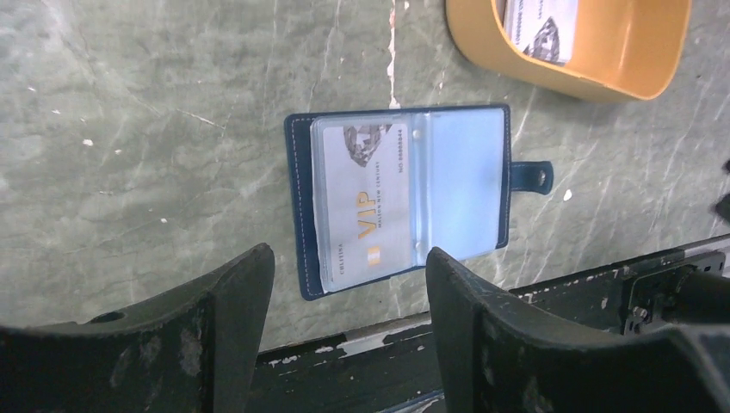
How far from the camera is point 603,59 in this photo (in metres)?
0.290

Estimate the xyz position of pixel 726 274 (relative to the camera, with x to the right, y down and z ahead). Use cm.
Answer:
(46.3, 8.4, 46.9)

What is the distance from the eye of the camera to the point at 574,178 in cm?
30.7

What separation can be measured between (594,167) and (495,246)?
13.6cm

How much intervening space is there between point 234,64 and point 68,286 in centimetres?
12.5

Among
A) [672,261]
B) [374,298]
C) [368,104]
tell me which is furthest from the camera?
[672,261]

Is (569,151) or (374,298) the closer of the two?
(374,298)

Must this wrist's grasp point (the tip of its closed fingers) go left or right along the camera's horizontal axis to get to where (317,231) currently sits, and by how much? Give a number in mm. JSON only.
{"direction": "left", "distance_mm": 19}

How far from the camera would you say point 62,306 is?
163 millimetres

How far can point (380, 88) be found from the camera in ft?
0.699

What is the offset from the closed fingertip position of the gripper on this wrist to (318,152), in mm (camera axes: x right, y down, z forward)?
(-17, -46, 40)

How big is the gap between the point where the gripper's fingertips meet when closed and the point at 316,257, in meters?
0.062

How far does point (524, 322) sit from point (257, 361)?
0.581 feet

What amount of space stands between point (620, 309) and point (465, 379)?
37.5 cm

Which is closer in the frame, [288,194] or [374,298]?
[288,194]

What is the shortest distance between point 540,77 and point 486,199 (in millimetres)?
83

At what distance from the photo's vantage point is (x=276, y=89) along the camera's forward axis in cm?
18.7

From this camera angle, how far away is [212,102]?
175 millimetres

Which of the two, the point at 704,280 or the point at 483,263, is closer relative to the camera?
the point at 483,263

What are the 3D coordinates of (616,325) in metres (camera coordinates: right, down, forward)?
(0.260, 0.120, 0.379)

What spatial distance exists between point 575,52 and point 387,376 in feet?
0.894

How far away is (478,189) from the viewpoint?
244mm

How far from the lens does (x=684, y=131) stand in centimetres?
37.3

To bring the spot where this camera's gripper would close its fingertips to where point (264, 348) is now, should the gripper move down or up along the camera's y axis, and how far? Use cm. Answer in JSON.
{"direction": "down", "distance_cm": 6.2}

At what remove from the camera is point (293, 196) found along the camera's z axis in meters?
0.196

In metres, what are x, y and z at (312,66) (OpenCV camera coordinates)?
(-0.027, -0.074, 0.193)

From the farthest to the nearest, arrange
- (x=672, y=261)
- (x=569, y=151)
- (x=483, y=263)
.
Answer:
(x=672, y=261) > (x=569, y=151) > (x=483, y=263)
